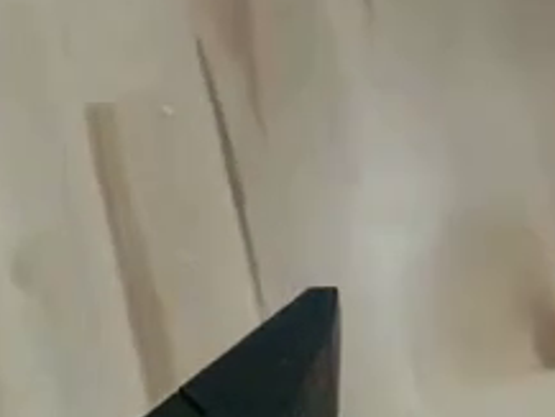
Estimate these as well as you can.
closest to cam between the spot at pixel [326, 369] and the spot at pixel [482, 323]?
The spot at pixel [326, 369].
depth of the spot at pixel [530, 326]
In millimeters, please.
The camera is 233mm from the spot at pixel [530, 326].
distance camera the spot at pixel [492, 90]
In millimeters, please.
About 236mm from the camera.
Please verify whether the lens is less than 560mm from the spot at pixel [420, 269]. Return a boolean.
True
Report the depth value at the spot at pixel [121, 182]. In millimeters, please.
278mm.
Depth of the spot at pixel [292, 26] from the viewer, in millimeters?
Somewhere near 257mm.
